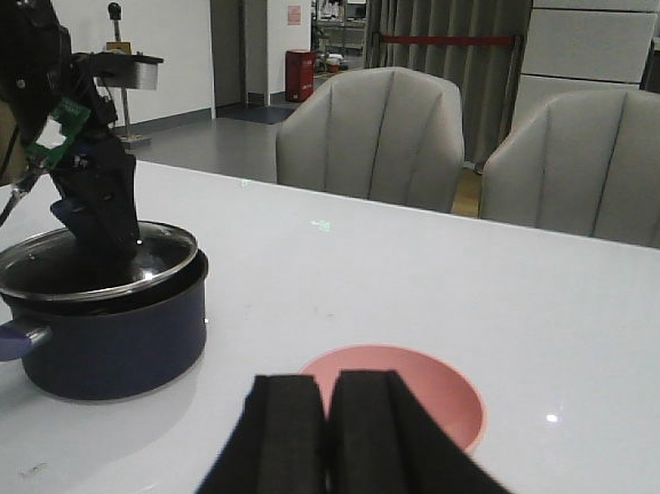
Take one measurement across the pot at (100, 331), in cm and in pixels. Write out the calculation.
True span ≈ 12.7 cm
Opposite edges: (79, 247), (79, 398)
Span in pixels = 398 - 247 = 151 px
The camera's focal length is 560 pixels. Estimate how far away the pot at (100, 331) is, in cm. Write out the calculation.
Depth = focal length · true span / span in pixels = 560 · 12.7 / 151 = 47.1 cm
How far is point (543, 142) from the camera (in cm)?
122.0
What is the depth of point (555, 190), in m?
1.233
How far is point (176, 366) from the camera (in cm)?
49.2
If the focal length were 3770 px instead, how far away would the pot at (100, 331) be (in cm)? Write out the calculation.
Depth = focal length · true span / span in pixels = 3770 · 12.7 / 151 = 317.1 cm
